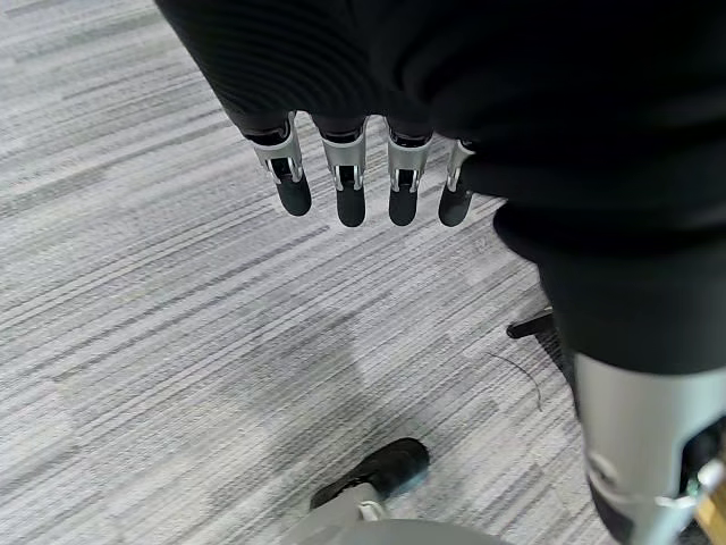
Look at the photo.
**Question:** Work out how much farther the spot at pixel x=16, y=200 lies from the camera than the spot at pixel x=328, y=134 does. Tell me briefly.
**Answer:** 37.9 centimetres.

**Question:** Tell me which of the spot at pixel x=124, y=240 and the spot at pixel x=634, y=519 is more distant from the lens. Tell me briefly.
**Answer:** Farther: the spot at pixel x=124, y=240

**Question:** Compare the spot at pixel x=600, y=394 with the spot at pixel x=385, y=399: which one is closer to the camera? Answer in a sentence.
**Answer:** The closer one is the spot at pixel x=600, y=394.

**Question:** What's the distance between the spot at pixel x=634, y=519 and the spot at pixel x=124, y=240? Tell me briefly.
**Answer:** Straight line: 63.2 centimetres.

